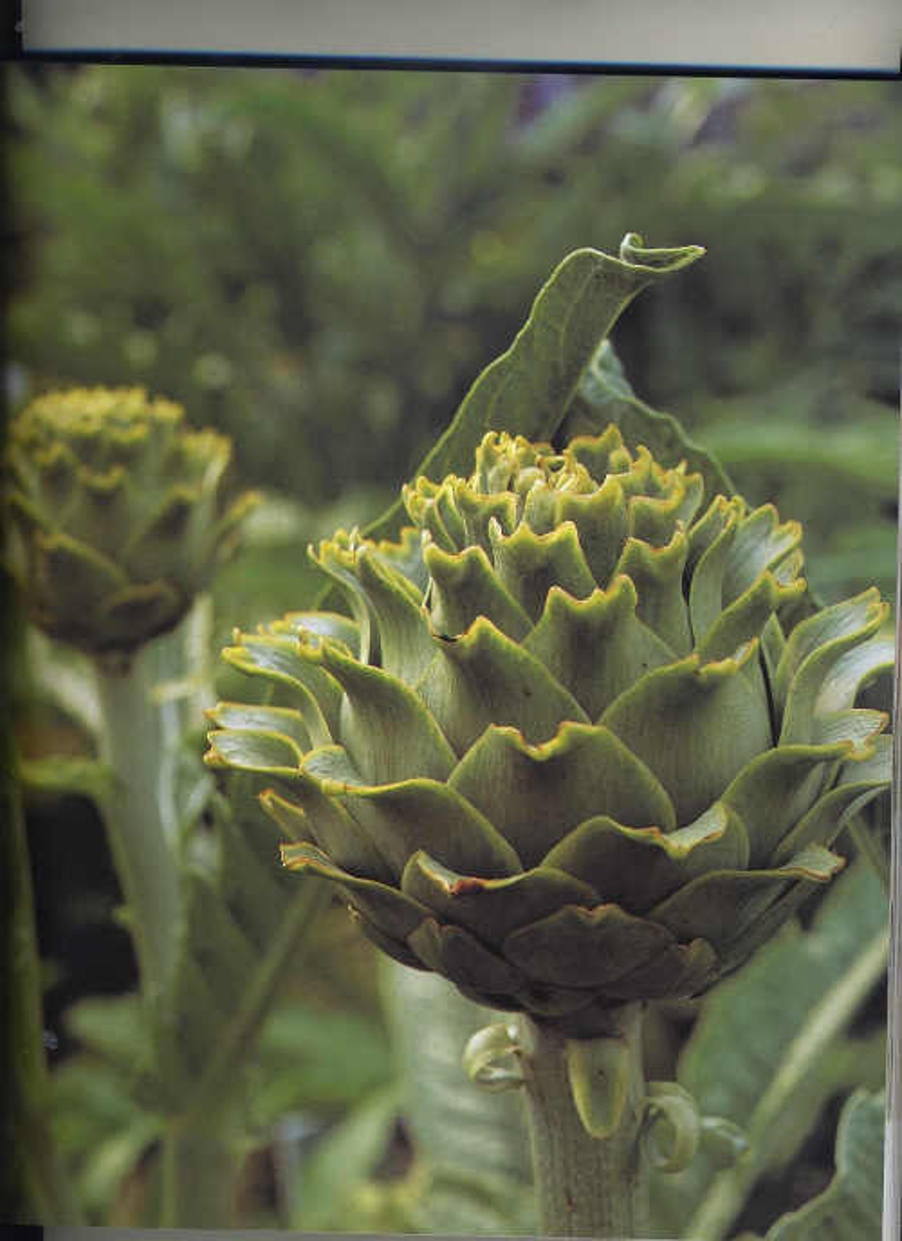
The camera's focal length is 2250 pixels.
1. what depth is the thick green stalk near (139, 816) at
Around 757 millimeters.
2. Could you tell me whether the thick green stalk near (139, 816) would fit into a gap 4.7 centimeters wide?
yes
